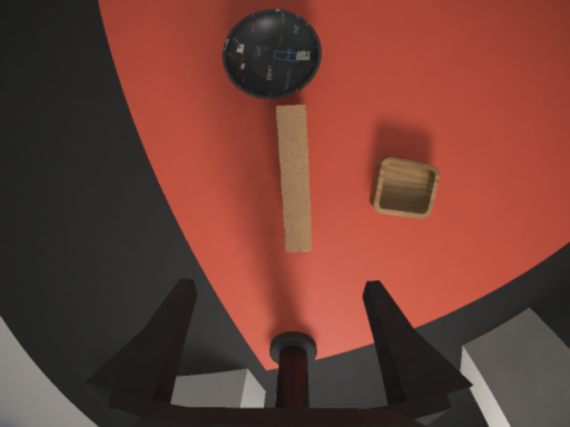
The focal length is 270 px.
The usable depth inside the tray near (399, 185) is 2.0cm.
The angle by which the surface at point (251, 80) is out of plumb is 50°.
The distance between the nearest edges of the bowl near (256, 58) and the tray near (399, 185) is 13.8cm.
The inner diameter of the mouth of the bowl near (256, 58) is 11.6cm.
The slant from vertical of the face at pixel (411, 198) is 90°.
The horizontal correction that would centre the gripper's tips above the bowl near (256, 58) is 16.6cm.
